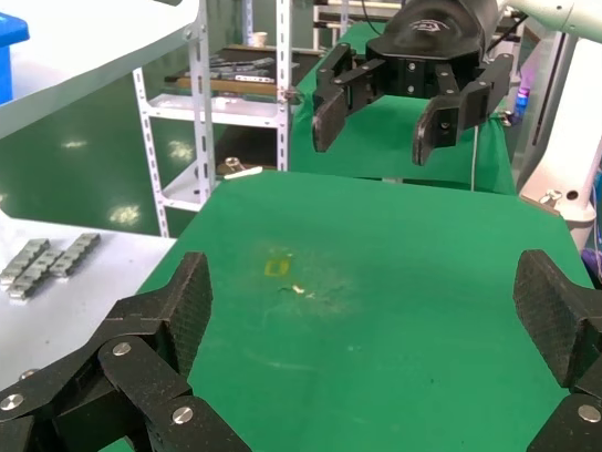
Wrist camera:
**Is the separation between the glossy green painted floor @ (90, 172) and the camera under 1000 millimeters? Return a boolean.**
false

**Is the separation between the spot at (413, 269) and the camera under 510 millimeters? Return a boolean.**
false

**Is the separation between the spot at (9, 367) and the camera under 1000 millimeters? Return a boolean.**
true

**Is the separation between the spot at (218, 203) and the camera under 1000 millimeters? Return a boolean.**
true

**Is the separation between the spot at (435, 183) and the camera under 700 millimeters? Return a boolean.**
false

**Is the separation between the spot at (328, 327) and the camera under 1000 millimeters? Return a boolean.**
true

